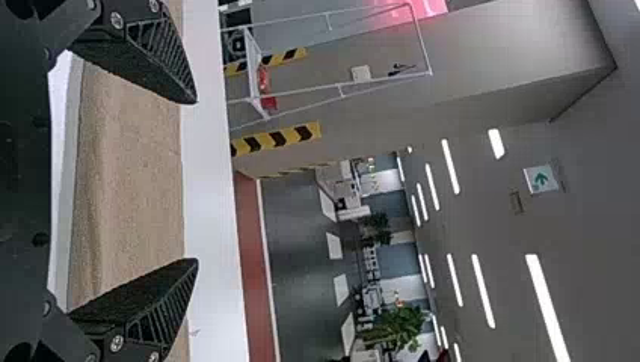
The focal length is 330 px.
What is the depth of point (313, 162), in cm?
288.9
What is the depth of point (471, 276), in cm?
645.5
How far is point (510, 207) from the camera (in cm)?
398.4
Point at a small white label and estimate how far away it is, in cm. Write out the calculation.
Location: (539, 175)
Endpoints: (527, 182), (554, 176)
Span in the image = √((554 - 527)² + (182 - 176)²) = 28 px
Real span ≈ 22.4 cm
Distance = focal length · real span / span in the image = 330 · 22.4 / 28 = 264.0 cm
